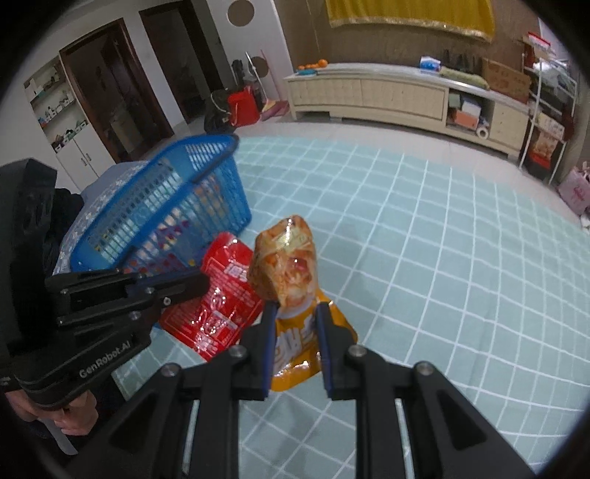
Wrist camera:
The picture puts pixel x=439, y=330 at a depth of eighteen centimetres.
The picture puts the long cabinet @ x=387, y=96 at a depth of one hundred four centimetres.
The picture puts the orange packet @ x=286, y=269 at a depth of eleven centimetres.
The picture puts pixel x=347, y=299 at a depth of twenty-two centimetres.
The picture puts pixel x=305, y=118 at a depth of one hundred forty-nine centimetres.
The picture puts pixel x=240, y=189 at a depth of twenty-seven centimetres.
